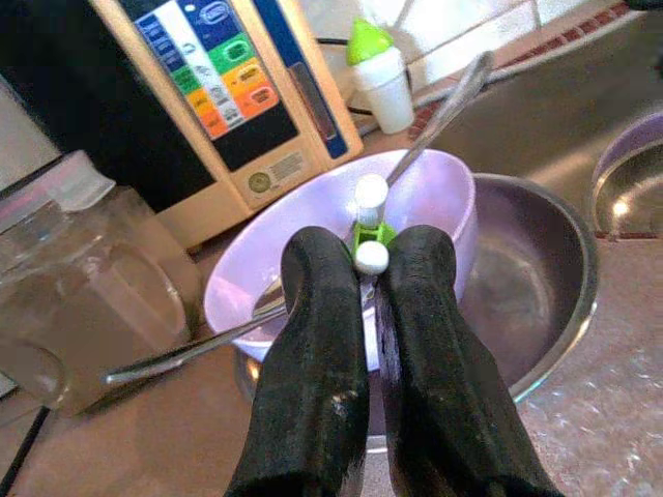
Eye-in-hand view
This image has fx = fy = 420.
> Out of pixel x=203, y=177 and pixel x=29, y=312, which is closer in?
Pixel x=29, y=312
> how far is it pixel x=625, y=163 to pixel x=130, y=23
Approximately 41.8 cm
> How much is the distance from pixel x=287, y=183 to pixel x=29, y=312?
Approximately 21.9 cm
